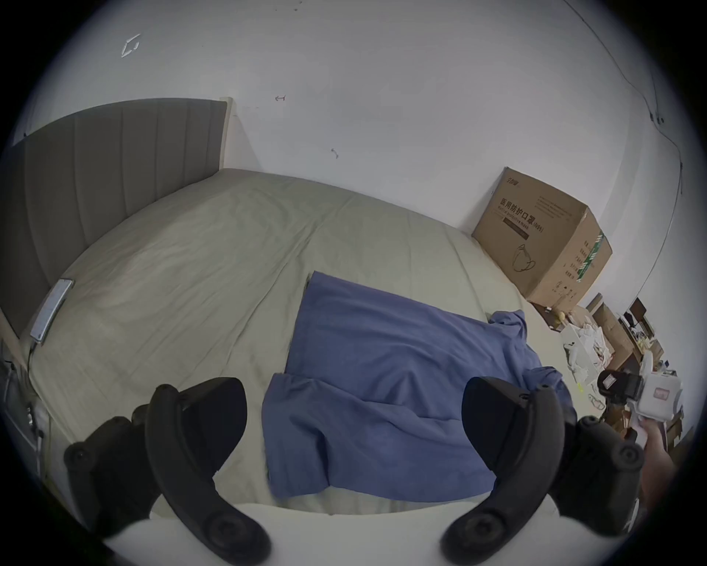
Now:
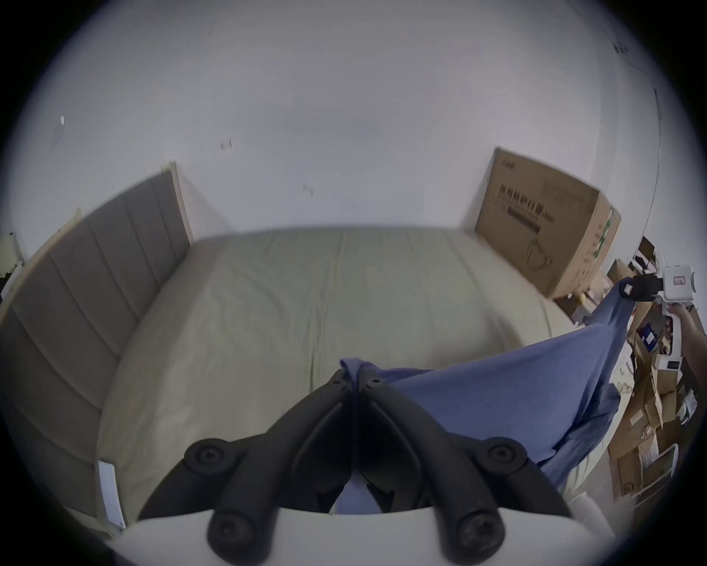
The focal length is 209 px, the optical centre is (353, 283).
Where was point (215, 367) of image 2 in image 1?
[214, 230]
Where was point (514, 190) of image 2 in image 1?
[513, 203]
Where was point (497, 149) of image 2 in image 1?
[506, 169]
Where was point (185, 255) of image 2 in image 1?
[212, 175]
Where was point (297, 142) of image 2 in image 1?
[339, 112]
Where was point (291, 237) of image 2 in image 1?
[308, 185]
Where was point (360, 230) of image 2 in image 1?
[368, 199]
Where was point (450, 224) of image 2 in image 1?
[451, 223]
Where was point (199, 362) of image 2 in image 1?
[201, 226]
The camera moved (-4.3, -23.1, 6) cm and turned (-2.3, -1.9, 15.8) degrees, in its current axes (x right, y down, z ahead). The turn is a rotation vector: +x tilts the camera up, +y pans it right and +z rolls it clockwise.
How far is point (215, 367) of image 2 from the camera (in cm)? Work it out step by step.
In image 1: (214, 230)
Lens distortion: too large to triangulate
Estimated depth ≈ 36.5 cm
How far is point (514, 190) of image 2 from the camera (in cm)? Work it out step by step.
In image 1: (513, 203)
Lens distortion: too large to triangulate
Estimated depth ≈ 73.3 cm
